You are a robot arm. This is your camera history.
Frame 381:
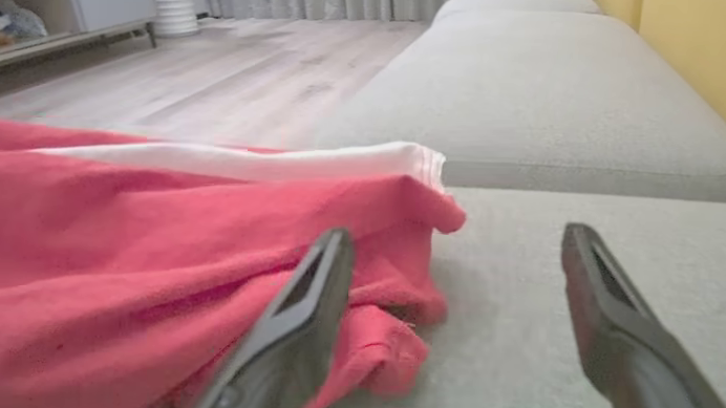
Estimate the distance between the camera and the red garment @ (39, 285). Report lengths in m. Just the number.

0.198

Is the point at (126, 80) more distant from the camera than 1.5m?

Yes

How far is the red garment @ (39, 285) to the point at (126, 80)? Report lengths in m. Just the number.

2.448

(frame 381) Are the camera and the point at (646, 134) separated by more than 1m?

No

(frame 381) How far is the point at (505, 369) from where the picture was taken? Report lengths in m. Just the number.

0.230

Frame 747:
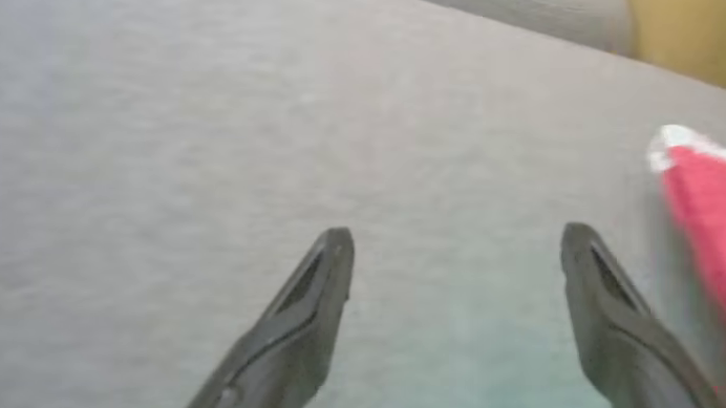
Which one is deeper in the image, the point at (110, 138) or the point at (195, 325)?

point at (110, 138)

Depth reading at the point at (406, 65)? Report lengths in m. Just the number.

0.244

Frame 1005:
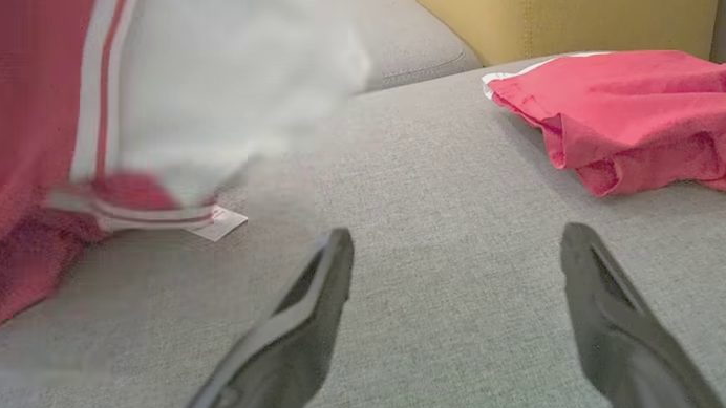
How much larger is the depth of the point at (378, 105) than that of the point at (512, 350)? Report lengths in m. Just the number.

0.238

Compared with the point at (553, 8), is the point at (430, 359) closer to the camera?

Yes

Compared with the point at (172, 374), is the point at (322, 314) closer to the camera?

Yes

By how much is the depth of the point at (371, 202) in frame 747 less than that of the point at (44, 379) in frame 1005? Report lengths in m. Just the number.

0.082

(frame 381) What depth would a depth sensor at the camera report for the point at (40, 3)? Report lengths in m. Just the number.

2.578

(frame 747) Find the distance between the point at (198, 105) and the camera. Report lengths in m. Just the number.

0.195

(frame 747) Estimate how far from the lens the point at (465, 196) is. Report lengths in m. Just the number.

0.186

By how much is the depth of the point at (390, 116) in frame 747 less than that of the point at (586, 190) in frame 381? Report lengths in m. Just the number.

0.330

